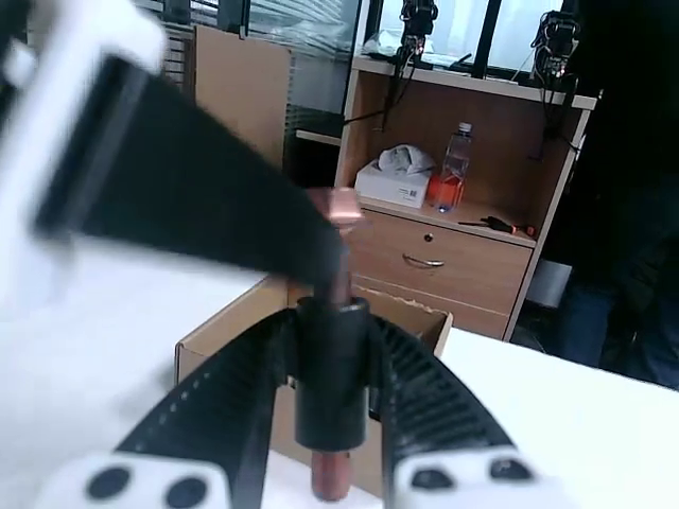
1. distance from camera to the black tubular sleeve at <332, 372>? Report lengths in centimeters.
~12.5 cm.
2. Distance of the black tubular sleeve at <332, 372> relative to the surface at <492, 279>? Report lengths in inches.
~43.8 in.
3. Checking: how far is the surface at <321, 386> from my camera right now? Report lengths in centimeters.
~12.6 cm.
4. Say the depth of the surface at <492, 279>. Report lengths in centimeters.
~117.8 cm.
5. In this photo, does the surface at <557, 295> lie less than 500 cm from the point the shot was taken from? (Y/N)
Y.
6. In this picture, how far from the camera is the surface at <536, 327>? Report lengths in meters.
~2.038 m.
